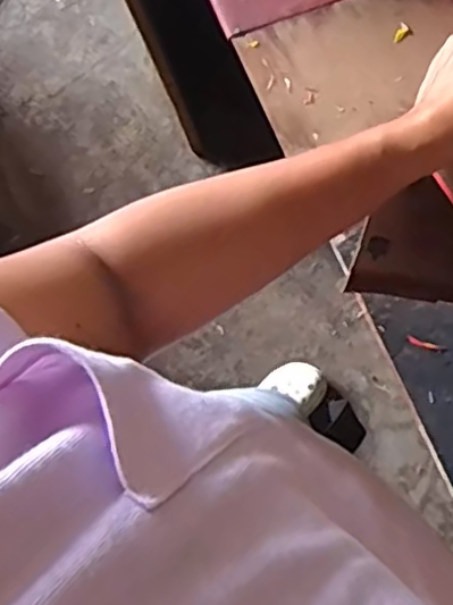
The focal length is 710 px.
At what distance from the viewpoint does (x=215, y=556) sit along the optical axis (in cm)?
26.5

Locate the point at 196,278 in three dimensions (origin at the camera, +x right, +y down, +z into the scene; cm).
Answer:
(-1.5, -1.6, 40.9)

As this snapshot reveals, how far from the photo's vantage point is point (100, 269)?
393 millimetres

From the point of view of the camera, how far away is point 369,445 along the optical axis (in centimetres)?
138.2

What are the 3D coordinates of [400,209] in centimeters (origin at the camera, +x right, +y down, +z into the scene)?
(13.8, -7.4, 55.0)

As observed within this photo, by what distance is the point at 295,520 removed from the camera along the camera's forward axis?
298 millimetres

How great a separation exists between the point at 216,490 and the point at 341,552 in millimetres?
60

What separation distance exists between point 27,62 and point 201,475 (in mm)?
1686

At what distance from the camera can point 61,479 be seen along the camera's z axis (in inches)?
9.90

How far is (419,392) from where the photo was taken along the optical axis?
2.437 feet

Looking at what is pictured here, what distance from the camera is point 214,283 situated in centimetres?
41.3

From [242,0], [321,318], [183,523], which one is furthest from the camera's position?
[321,318]

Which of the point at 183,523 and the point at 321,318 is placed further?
the point at 321,318

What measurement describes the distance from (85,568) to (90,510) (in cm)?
1.9

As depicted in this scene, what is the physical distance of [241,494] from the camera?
28.9 centimetres

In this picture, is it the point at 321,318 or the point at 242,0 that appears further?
the point at 321,318

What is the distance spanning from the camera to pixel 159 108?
1.633 metres

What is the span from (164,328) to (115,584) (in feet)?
0.629

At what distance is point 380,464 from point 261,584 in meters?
1.154

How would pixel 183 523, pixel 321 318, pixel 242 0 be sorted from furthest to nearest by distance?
1. pixel 321 318
2. pixel 242 0
3. pixel 183 523

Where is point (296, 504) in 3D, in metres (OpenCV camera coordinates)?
(0.030, 0.077, 0.306)

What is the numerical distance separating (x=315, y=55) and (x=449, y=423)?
0.469 metres
